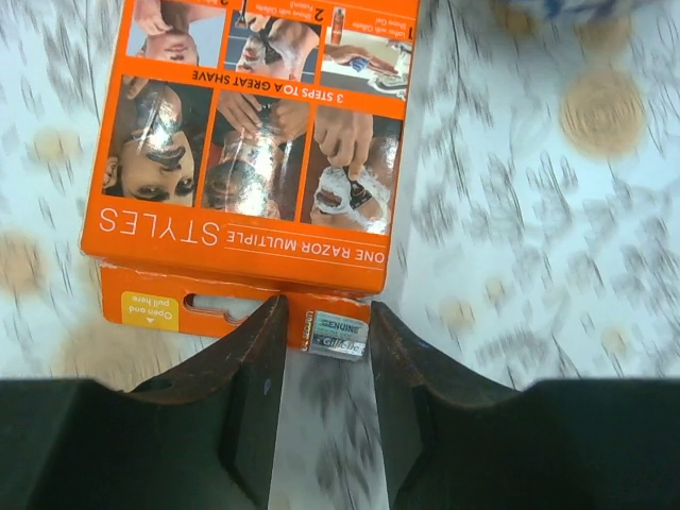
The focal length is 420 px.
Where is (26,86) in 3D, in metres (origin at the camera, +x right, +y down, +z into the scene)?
(-0.115, -0.065, 0.155)

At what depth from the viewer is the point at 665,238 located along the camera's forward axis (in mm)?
174

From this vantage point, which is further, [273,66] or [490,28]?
[490,28]

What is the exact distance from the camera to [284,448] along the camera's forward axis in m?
0.156

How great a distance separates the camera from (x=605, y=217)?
172mm

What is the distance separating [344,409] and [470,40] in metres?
0.157

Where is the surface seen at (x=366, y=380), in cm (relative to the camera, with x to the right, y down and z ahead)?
(1.3, 4.7, 16.0)

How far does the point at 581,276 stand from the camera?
6.71 inches

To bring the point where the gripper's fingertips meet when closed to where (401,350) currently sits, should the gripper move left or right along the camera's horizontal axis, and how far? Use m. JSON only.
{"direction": "right", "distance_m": 0.017}

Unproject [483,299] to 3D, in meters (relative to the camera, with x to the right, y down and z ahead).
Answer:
(0.061, 0.016, 0.166)

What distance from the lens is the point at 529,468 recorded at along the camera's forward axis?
38 mm

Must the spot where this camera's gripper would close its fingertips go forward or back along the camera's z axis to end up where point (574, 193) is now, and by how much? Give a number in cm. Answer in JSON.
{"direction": "forward", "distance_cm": 2.2}

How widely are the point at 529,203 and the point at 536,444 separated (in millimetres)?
152

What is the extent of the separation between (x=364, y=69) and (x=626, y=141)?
12.3 centimetres

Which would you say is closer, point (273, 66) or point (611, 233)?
point (273, 66)

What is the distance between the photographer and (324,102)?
0.130 meters

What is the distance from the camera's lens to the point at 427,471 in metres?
0.064

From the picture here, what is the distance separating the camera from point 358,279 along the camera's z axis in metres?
0.130

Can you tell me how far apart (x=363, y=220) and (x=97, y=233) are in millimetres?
81

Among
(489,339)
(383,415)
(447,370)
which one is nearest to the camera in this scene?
(447,370)

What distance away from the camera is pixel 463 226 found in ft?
0.547

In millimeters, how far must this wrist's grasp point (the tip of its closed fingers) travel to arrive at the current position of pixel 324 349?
14

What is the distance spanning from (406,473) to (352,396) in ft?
0.267

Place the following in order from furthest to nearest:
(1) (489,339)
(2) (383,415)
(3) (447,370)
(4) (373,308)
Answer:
(1) (489,339) > (4) (373,308) > (2) (383,415) > (3) (447,370)

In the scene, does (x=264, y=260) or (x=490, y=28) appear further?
(x=490, y=28)

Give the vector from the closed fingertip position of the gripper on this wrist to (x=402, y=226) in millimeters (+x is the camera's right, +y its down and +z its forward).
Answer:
(29, -31, 15)

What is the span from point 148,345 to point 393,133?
116 mm
